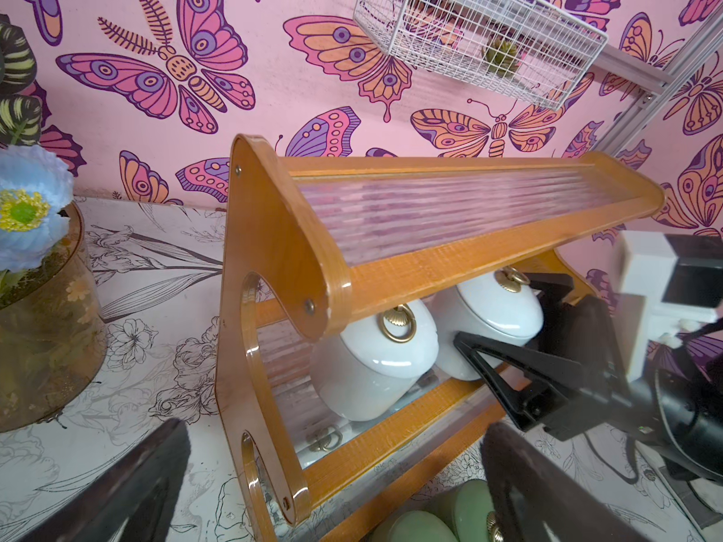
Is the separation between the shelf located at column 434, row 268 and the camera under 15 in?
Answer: yes
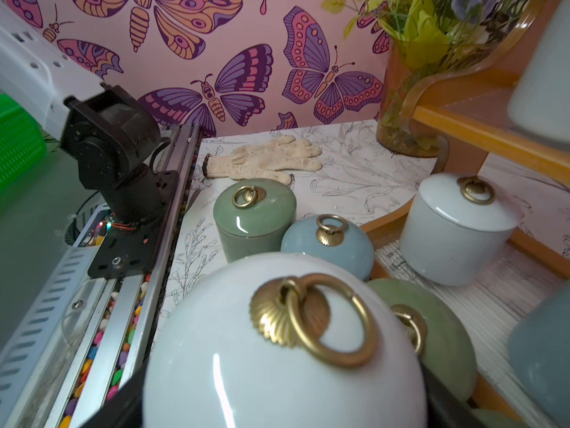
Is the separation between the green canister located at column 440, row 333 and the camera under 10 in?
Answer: yes
